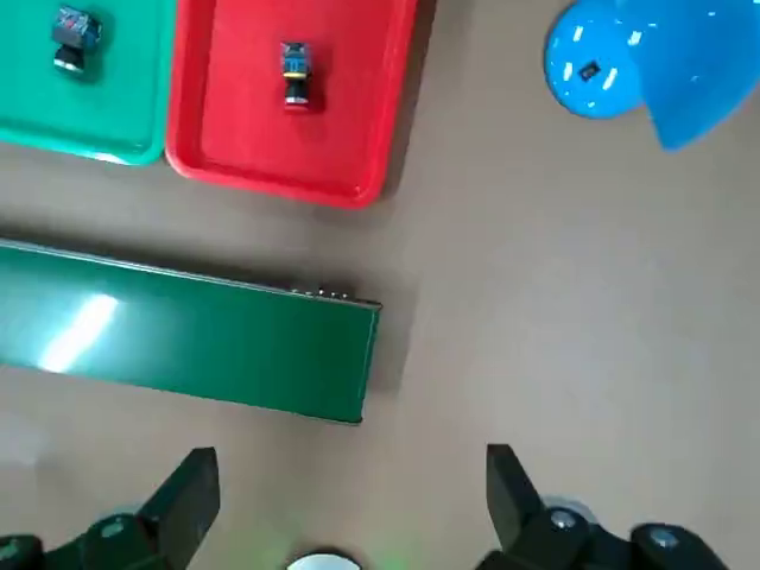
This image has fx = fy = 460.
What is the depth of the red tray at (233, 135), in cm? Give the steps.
Real size ~ 26.1 cm
Edge pixels: (172, 84), (397, 105)
Apparent size = sqrt((397 - 172)**2 + (105 - 84)**2) = 226 px
Distance = focal length * real size / apparent size = 460 * 26.1 / 226 = 53.1 cm
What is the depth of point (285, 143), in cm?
57.0
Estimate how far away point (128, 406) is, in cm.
64.9
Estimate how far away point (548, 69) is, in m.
0.55
